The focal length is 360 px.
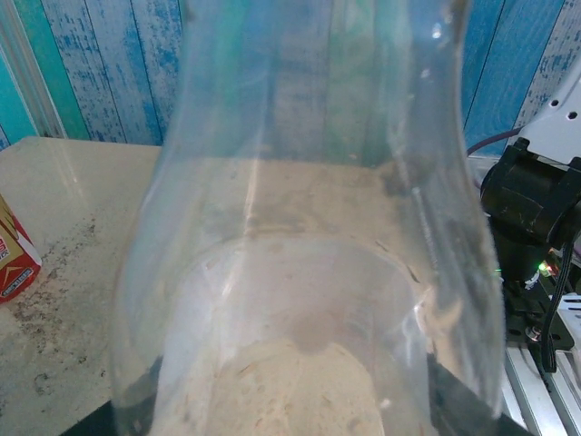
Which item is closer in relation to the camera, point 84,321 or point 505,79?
point 84,321

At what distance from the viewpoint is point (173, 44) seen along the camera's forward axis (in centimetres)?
59.6

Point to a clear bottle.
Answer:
(308, 236)

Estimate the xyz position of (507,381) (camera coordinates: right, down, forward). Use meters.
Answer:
(0.187, 0.142, 0.305)

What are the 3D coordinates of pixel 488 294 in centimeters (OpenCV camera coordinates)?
(19.9, 7.7, 35.7)

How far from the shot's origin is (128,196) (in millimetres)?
512

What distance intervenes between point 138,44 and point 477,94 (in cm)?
57.8

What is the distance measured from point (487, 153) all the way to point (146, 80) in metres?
0.631

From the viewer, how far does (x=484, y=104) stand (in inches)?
22.93

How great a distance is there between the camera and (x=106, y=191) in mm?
524

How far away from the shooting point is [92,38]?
0.610 m

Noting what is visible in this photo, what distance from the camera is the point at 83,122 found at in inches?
28.05

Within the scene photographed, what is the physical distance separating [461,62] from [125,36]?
555mm

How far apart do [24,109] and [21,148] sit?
95 millimetres

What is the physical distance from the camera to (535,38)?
51.3 cm

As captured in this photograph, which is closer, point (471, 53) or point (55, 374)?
point (55, 374)

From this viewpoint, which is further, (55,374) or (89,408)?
(55,374)

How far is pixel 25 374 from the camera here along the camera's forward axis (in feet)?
0.971
